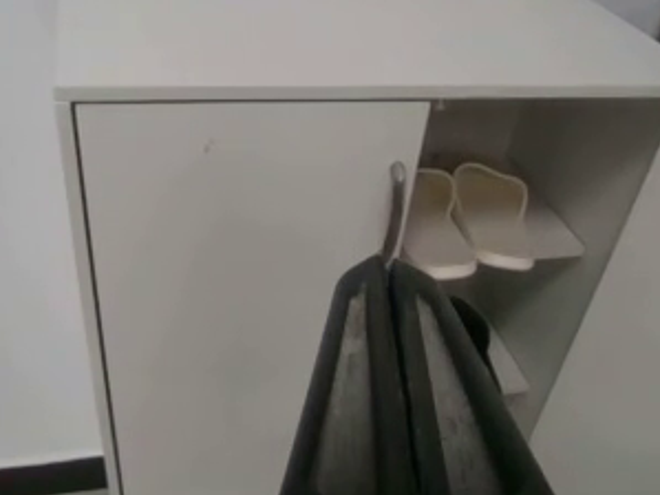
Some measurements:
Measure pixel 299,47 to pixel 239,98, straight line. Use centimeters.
7.1 centimeters
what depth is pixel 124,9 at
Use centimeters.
The depth is 47.1 centimeters.
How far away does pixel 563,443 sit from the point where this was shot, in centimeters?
Approximately 67.7 centimeters.
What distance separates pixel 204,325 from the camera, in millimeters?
It's 478 millimeters away.
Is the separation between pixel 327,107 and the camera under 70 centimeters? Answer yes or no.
Yes.
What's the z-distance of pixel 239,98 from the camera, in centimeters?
It's about 39.6 centimeters away.
